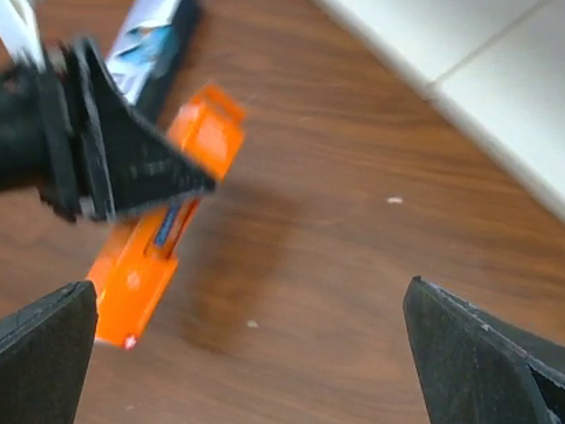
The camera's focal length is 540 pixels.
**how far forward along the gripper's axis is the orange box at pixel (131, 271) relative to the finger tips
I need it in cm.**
10.8 cm

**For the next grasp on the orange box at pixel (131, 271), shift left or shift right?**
left

